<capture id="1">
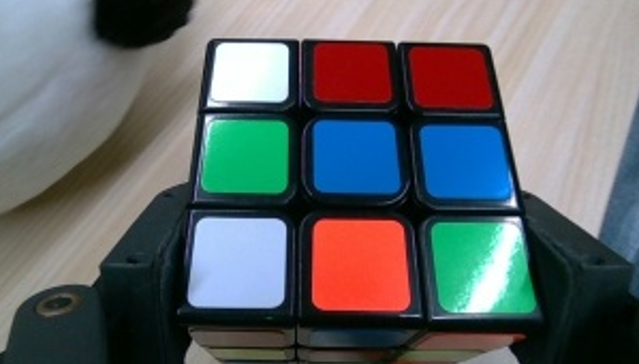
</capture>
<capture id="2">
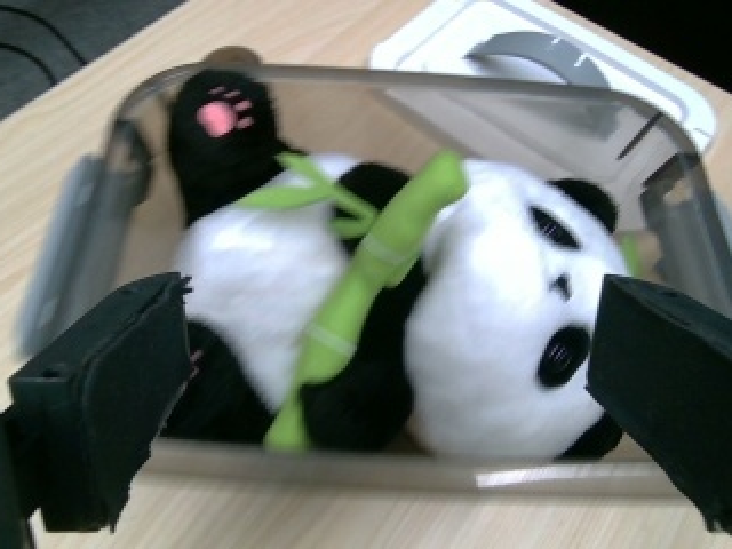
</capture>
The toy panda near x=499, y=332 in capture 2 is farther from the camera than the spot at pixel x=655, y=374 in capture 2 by 0.104 metres.
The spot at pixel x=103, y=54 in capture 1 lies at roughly 0.104 metres from the camera.
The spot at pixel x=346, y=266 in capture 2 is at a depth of 0.191 metres.
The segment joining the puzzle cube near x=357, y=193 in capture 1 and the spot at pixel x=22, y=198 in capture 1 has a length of 0.093 metres.
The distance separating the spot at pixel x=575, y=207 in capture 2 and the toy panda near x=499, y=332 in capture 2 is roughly 0.082 metres.
